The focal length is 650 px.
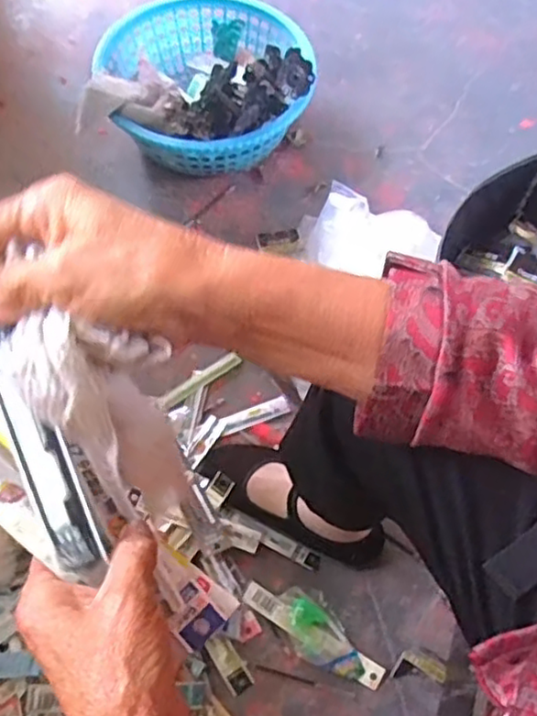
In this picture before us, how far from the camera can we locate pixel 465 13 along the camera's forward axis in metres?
1.242

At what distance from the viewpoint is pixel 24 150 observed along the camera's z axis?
43.87 inches

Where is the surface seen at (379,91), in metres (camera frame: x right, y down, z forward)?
(0.194, -0.459, 1.186)

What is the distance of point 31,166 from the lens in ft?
3.623

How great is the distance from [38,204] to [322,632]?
58.5cm

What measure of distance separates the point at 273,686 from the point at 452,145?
0.866m

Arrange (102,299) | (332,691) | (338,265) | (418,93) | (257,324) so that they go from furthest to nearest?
(418,93)
(338,265)
(332,691)
(257,324)
(102,299)

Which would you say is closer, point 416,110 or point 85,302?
point 85,302

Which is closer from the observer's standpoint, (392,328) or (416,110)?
(392,328)

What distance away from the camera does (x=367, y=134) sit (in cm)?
112.4

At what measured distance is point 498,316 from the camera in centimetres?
31.0

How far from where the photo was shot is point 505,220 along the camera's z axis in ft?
3.048

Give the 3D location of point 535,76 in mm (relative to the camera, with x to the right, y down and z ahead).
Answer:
(459, -479, 1175)

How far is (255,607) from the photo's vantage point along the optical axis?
726 millimetres

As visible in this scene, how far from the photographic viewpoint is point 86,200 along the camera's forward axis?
283 mm

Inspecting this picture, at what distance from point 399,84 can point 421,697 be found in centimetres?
98.8

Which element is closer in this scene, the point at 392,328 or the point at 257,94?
the point at 392,328

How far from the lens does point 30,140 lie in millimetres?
1129

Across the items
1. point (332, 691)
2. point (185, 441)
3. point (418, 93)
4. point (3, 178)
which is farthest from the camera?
point (418, 93)

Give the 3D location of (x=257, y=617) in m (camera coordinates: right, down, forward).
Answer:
(-0.012, 0.296, 0.722)

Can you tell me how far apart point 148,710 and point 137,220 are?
20.2 cm

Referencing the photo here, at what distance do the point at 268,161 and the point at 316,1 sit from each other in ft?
1.311

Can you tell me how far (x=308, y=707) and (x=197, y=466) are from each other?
307 millimetres
